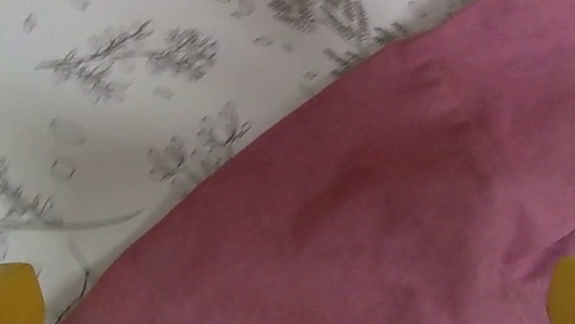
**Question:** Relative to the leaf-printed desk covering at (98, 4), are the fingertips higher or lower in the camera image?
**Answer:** lower

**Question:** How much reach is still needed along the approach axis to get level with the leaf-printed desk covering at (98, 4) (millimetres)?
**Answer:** 95 millimetres

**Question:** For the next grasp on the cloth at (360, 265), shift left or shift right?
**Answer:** right

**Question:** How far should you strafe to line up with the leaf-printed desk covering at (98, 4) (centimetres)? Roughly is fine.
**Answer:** 6 centimetres to the left

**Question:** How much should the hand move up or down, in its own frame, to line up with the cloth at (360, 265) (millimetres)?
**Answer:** 51 millimetres down

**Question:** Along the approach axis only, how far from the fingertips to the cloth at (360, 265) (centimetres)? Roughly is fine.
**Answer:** 6 centimetres

